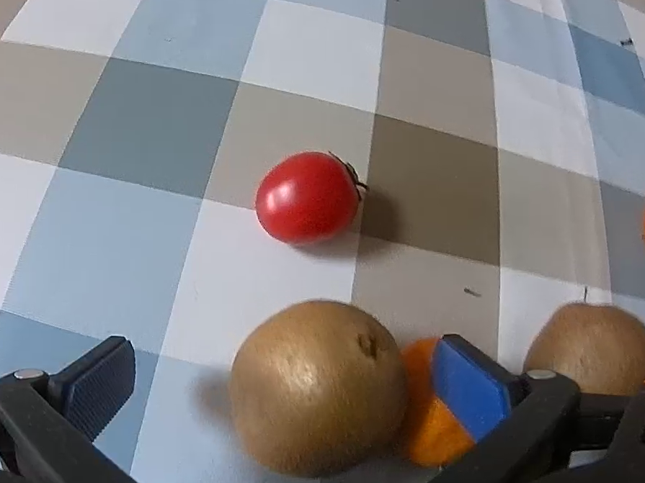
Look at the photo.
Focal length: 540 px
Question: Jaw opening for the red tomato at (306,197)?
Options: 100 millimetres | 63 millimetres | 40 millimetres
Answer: 40 millimetres

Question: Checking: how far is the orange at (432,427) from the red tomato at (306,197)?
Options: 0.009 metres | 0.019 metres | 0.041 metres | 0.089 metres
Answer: 0.089 metres

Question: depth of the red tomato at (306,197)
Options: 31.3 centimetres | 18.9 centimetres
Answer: 18.9 centimetres

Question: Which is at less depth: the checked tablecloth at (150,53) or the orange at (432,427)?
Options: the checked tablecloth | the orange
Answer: the orange

